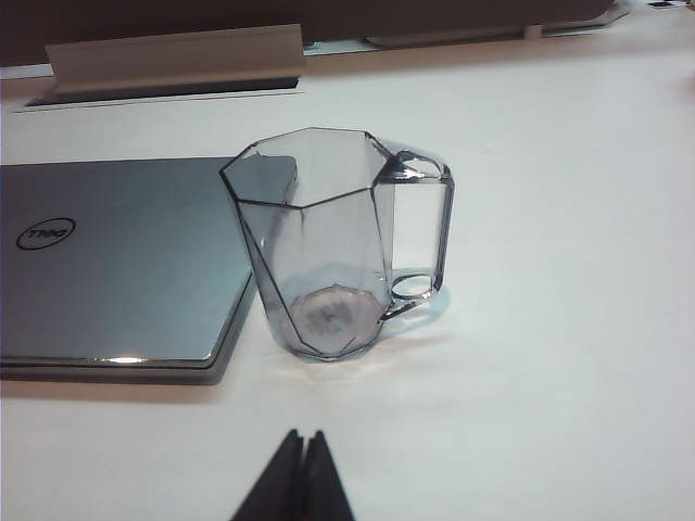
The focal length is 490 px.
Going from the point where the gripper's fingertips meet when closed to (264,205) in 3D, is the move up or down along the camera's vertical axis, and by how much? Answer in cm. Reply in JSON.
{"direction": "up", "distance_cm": 5.9}

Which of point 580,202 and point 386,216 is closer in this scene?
point 386,216

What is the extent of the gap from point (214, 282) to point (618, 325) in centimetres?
23.1

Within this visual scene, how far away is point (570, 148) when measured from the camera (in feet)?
1.422

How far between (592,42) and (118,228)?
635mm

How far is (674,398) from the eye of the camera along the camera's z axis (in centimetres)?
23.0

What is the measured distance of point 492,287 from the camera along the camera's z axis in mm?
302

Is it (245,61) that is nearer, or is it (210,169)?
(210,169)

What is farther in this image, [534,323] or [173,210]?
[173,210]

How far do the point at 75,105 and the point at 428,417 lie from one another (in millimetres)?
639

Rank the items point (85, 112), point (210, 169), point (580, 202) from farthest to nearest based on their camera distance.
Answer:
point (85, 112) > point (210, 169) > point (580, 202)

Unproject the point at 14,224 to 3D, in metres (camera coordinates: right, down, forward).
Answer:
(-0.255, -0.026, 0.373)

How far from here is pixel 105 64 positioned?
0.713m

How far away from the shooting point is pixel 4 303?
0.984ft

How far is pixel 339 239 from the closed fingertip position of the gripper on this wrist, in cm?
12.8

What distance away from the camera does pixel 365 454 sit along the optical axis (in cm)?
22.2

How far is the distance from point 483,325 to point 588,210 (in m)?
0.144

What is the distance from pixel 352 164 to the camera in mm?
261

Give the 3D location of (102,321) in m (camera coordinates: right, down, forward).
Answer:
(-0.142, 0.036, 0.281)

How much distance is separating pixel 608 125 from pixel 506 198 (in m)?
0.165

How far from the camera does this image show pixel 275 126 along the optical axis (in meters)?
0.534

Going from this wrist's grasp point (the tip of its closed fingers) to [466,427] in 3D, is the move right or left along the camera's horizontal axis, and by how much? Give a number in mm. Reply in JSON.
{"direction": "right", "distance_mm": 61}

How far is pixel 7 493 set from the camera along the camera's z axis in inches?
8.72

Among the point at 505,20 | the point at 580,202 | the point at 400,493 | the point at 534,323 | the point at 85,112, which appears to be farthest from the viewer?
the point at 505,20

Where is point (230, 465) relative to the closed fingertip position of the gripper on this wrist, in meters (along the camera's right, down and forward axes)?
(-0.046, 0.056, 0.128)

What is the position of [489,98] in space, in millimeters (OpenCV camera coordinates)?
(148, -176, 541)

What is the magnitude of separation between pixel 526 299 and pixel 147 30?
0.677 metres
